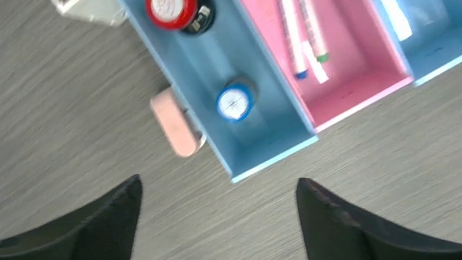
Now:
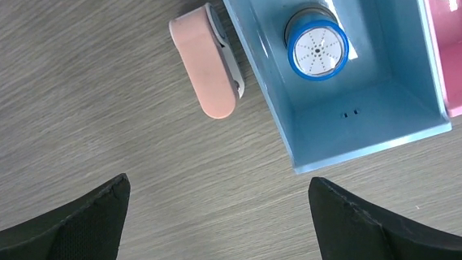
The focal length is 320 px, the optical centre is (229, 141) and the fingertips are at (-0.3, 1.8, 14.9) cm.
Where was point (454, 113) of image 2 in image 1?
[318, 129]
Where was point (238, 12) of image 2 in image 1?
[184, 89]
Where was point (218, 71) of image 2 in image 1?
[182, 126]
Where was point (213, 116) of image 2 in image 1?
[184, 155]
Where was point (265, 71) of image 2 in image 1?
[209, 120]
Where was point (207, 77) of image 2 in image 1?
[176, 130]
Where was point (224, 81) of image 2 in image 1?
[187, 132]
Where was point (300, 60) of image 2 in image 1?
[225, 110]
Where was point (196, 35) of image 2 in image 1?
[166, 104]
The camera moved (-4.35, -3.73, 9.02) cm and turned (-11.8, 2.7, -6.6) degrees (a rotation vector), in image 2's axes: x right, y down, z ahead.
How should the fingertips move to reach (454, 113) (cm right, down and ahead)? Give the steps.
In image 1: (318, 129)
Lens distortion: small
With the camera's turn undone = (318, 129) rotated by (11.8, -2.7, 6.6) degrees = (309, 72)
Disparity in x = 309 − 454 = -145 px
Pixels from centre = 309 − 229 = 80 px
Depth = (focal length × move right − pixels from centre × move ahead) ÷ disparity = (320 × (-4.35) − 80 × 9.02) ÷ (-145) = (-1392 − 721.6) ÷ (-145) = -2113.6 ÷ (-145) = 14.6 cm
Right of the camera = (x − centre x) × depth ÷ focal length = (454 − 229) × 14.6 ÷ 320 = 10.3 cm
Down from the camera = (y − centre y) × depth ÷ focal length = (113 − 141) × 14.6 ÷ 320 = -1.3 cm
From the fingertips = (right, down, depth) − fingertips = (10.3, -1.3, 14.6) − (-0.3, 1.8, 14.9) = (10.6, -3.1, -0.3) cm
Would closing now pinch that exact spot? no
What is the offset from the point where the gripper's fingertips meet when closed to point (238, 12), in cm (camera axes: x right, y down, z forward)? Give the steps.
In image 1: (184, 89)
Lens distortion: small
With the camera's turn undone = (184, 89) rotated by (11.8, -2.7, 6.6) degrees = (176, 11)
Disparity in x = 176 − 238 = -62 px
Pixels from centre = 176 − 229 = -53 px
Depth = (focal length × move right − pixels from centre × move ahead) ÷ disparity = (320 × (-4.35) − (-53) × 9.02) ÷ (-62) = (-1392 − (-478.06)) ÷ (-62) = -913.94 ÷ (-62) = 14.7 cm
Right of the camera = (x − centre x) × depth ÷ focal length = (238 − 229) × 14.7 ÷ 320 = 0.4 cm
Down from the camera = (y − centre y) × depth ÷ focal length = (12 − 141) × 14.7 ÷ 320 = -5.9 cm
From the fingertips = (right, down, depth) − fingertips = (0.4, -5.9, 14.7) − (-0.3, 1.8, 14.9) = (0.7, -7.7, -0.2) cm
Would closing now pinch that exact spot? no
